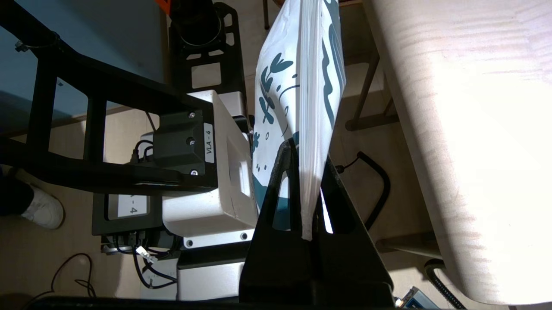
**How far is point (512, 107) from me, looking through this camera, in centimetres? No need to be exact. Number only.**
30

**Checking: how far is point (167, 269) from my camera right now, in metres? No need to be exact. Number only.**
0.51

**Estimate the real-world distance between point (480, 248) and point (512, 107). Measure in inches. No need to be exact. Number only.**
6

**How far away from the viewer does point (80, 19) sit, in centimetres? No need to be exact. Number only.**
78

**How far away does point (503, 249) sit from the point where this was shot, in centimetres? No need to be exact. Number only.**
26

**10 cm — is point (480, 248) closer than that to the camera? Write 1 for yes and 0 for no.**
0

